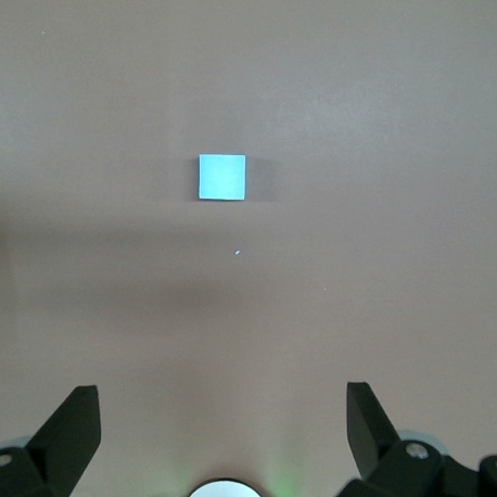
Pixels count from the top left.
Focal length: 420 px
[INFO] tool tip to the blue block at [224, 176] along axis (m): 0.41
